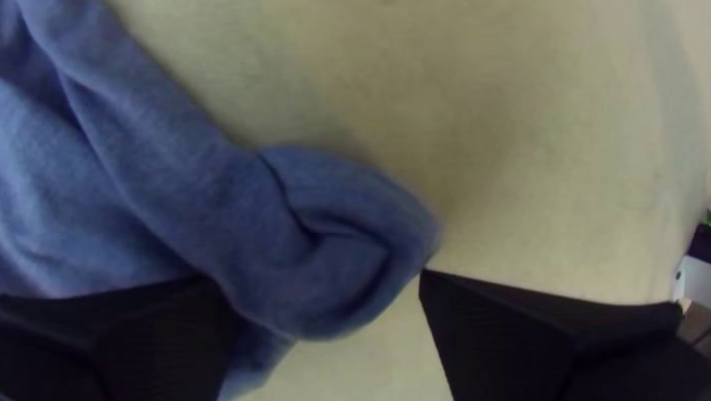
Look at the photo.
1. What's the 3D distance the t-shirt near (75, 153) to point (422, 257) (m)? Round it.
0.12
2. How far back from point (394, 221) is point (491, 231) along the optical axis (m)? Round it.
0.03
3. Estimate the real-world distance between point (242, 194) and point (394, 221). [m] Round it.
0.05
